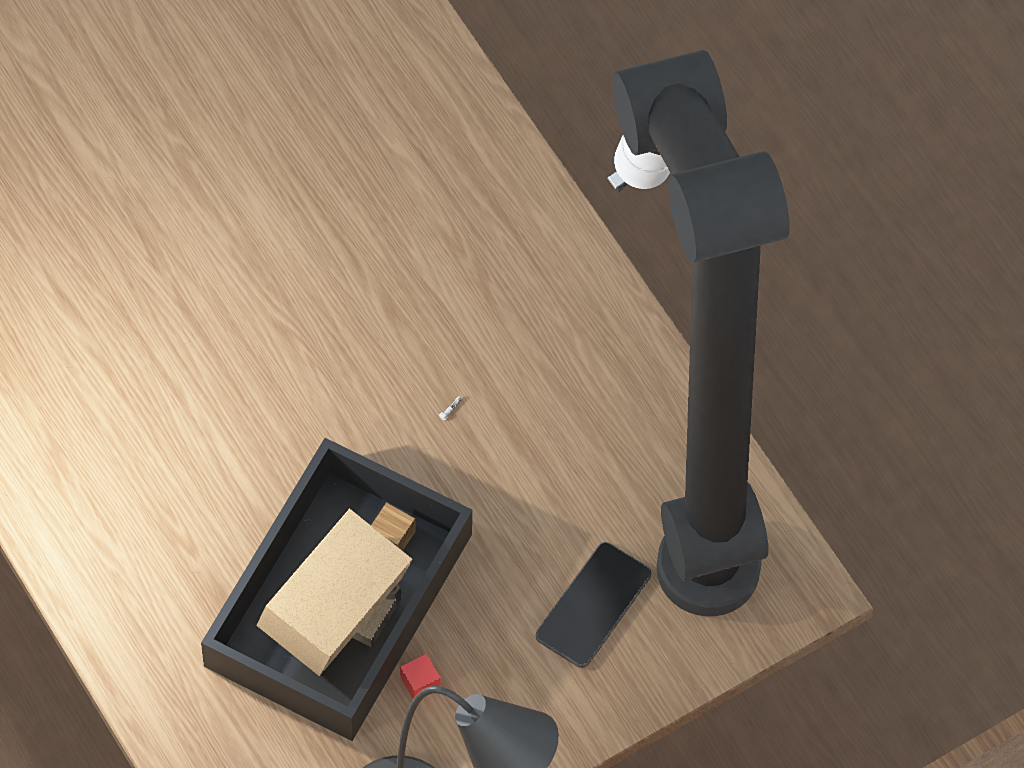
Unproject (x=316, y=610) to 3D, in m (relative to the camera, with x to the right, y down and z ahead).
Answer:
(-0.226, 0.262, 4.803)

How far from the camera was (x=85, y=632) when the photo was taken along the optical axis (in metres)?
4.923

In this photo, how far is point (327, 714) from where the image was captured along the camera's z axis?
4833mm

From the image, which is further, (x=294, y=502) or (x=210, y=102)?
(x=210, y=102)

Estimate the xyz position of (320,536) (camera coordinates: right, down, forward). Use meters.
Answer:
(-0.230, 0.183, 4.981)

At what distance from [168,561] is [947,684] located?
4.345 ft

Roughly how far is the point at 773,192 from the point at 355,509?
2.995ft

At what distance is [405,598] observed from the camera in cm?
494.8

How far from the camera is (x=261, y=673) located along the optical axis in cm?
482.6

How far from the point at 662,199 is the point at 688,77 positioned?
1599mm

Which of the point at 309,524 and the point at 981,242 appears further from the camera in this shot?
the point at 981,242

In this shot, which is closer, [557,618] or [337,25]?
[557,618]

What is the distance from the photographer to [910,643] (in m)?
5.812

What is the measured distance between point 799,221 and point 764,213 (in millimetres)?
1817

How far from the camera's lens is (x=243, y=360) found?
5.084m

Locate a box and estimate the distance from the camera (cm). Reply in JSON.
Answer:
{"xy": [334, 592], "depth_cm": 481.5}

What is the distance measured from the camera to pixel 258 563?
4.885 m

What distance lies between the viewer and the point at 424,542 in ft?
16.339
